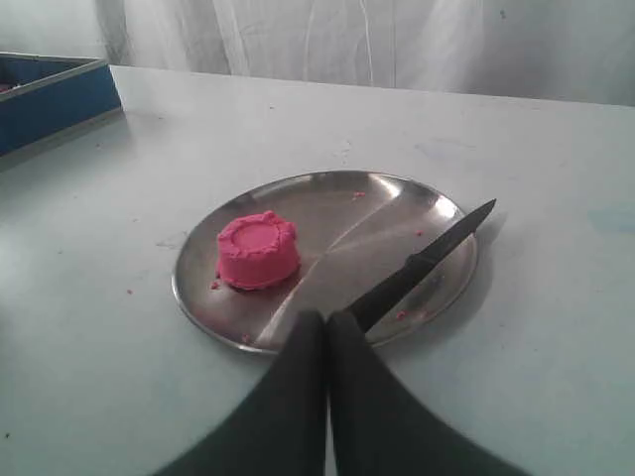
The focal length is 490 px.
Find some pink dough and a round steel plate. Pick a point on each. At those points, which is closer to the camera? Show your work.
Pink dough: pixel (258, 250), depth ≈ 40.9 cm
Round steel plate: pixel (327, 204), depth ≈ 52.8 cm
Depths: 40.9 < 52.8
Answer: pink dough
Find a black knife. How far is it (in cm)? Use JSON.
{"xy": [417, 267], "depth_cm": 40.0}
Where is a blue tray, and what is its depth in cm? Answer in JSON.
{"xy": [50, 94], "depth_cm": 81.7}
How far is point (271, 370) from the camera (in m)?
0.09
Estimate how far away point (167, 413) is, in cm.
32.6
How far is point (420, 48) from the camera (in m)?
0.84
